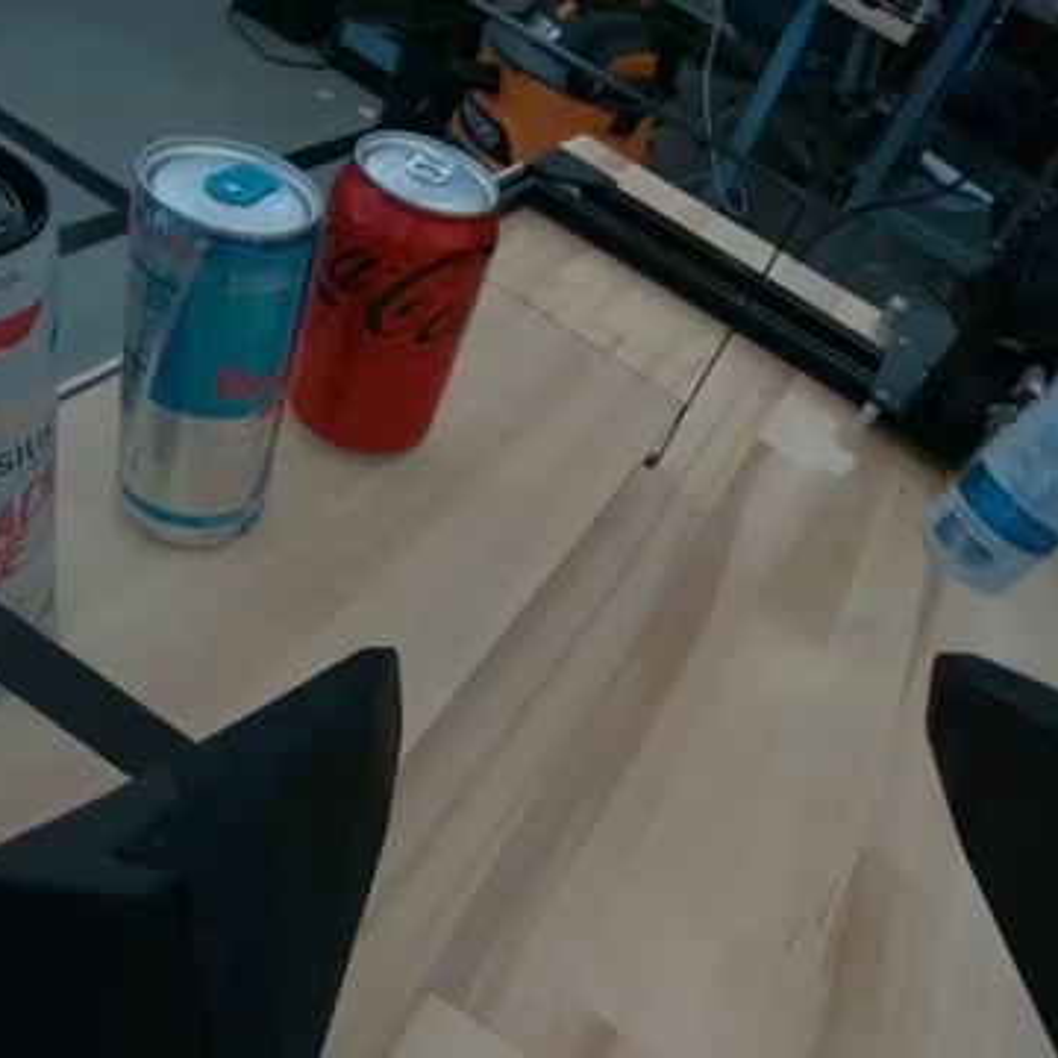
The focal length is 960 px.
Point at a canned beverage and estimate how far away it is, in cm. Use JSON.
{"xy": [401, 274], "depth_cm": 34.8}
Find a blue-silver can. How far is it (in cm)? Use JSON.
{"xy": [224, 210], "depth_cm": 27.0}
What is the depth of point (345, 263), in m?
0.350
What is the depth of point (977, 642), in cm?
58.0
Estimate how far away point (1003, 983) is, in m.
0.415
